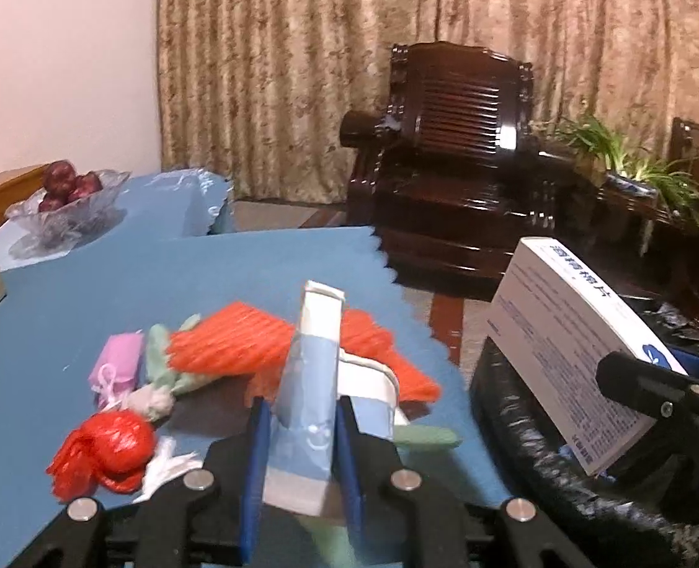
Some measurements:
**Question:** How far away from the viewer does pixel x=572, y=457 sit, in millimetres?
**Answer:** 207

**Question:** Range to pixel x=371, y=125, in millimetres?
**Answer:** 1271

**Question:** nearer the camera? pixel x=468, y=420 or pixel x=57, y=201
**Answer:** pixel x=468, y=420

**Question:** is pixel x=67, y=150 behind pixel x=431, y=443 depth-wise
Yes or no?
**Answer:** Yes.

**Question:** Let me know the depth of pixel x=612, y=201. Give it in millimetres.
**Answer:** 1255

